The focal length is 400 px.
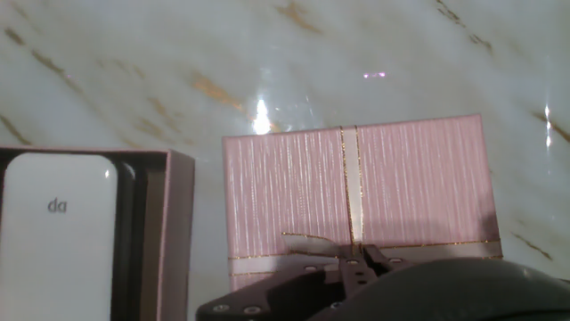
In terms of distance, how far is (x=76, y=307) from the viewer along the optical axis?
0.837ft

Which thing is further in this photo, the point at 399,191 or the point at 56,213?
the point at 56,213

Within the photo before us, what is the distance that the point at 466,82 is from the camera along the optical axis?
13.91 inches

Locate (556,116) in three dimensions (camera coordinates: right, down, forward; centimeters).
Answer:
(23.3, -4.0, 35.5)

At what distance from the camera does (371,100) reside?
34.9 cm

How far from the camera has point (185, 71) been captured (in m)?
0.34

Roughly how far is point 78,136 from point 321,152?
0.25 metres

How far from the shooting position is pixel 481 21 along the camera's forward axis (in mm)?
357

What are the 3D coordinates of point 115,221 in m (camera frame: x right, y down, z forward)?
(-0.117, 0.039, 0.269)

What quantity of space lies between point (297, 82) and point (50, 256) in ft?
0.73

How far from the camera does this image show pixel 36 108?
0.34 metres

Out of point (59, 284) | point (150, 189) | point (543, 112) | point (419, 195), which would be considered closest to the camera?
point (419, 195)

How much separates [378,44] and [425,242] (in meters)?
0.23

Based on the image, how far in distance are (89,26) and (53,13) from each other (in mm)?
32

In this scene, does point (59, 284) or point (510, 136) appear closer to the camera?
point (59, 284)

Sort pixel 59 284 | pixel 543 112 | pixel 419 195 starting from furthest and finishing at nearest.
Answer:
pixel 543 112
pixel 59 284
pixel 419 195

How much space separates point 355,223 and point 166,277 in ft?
0.51

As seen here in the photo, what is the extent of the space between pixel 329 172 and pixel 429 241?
1.97 inches

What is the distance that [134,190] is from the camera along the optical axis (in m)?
0.31

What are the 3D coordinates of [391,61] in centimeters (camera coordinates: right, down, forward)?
(8.8, -8.8, 35.2)

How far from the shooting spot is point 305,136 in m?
0.17

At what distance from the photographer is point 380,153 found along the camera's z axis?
17.3 cm

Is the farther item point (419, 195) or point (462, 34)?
point (462, 34)
